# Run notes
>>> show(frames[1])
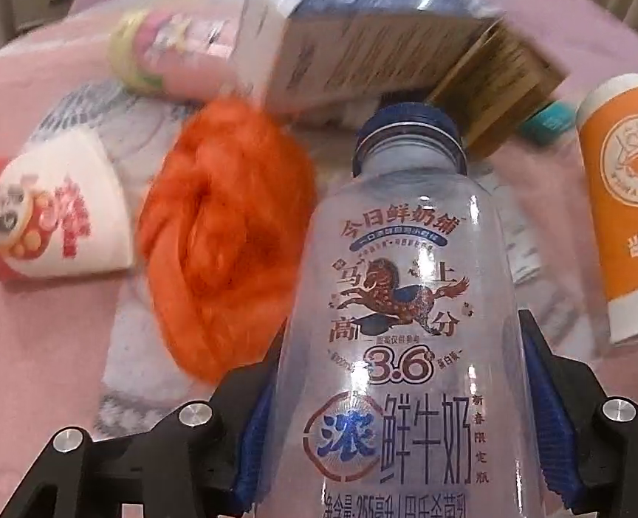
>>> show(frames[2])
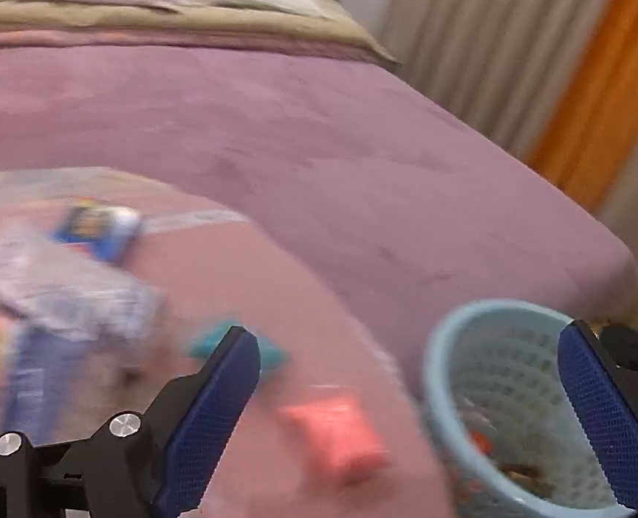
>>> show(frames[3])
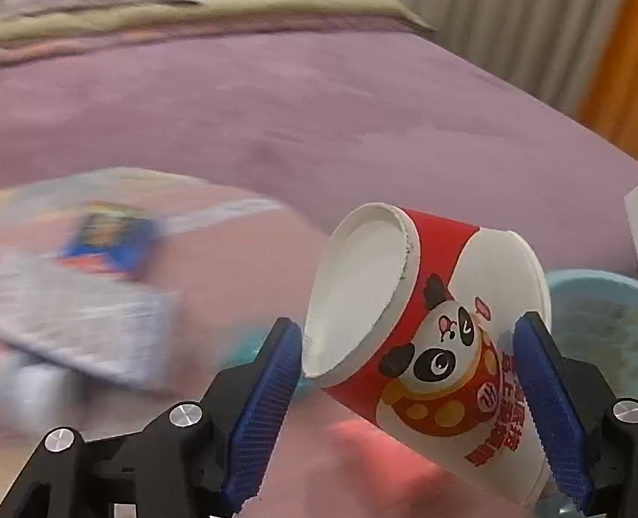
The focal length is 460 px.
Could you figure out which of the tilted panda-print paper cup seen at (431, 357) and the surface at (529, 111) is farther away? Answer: The surface at (529, 111)
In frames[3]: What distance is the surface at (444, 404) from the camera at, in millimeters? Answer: 104 mm
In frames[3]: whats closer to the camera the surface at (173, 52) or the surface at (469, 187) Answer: The surface at (469, 187)
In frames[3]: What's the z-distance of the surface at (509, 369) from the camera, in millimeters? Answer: 107 mm
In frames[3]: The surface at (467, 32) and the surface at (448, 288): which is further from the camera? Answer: The surface at (467, 32)
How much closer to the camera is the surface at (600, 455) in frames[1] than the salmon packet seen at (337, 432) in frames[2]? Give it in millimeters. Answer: 196 mm
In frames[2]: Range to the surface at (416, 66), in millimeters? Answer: 2358 mm
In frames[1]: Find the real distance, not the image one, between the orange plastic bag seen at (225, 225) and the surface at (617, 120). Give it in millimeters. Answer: 173 mm
